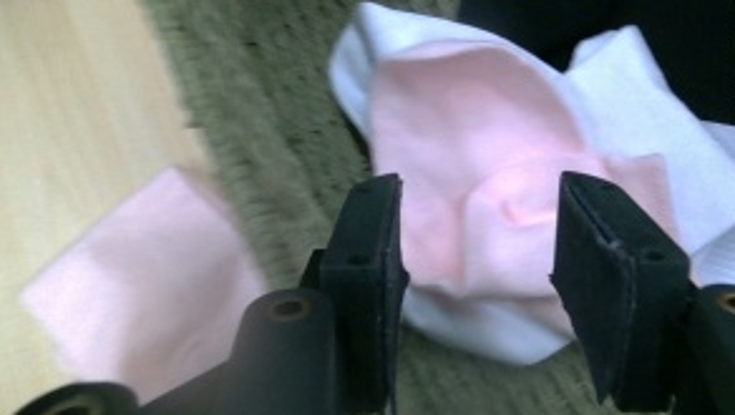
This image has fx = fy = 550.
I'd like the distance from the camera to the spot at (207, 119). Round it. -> Somewhere near 13 centimeters.
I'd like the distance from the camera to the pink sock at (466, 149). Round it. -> Somewhere near 20 centimeters.
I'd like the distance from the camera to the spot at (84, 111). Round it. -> Somewhere near 29 centimeters.
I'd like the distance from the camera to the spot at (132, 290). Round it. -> Somewhere near 23 centimeters.
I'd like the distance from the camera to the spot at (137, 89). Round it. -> Somewhere near 28 centimeters.
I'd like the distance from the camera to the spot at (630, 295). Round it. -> Somewhere near 7 centimeters.
